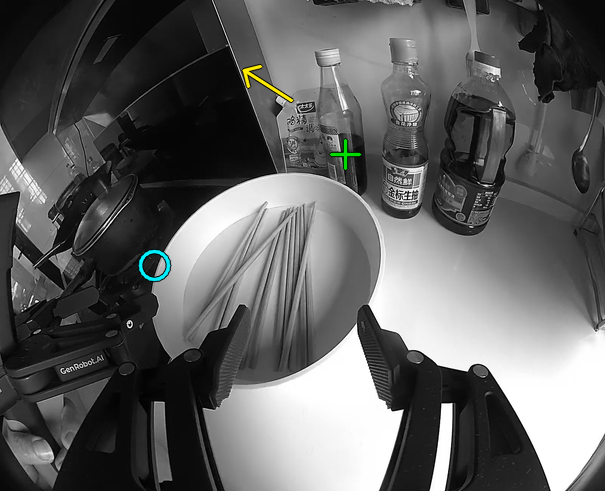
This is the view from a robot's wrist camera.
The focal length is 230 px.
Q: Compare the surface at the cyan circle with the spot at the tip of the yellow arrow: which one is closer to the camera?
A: spot at the tip of the yellow arrow
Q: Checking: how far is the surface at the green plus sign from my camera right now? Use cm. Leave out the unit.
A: 30.9
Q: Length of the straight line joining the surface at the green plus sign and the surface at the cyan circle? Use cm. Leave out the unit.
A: 36.8
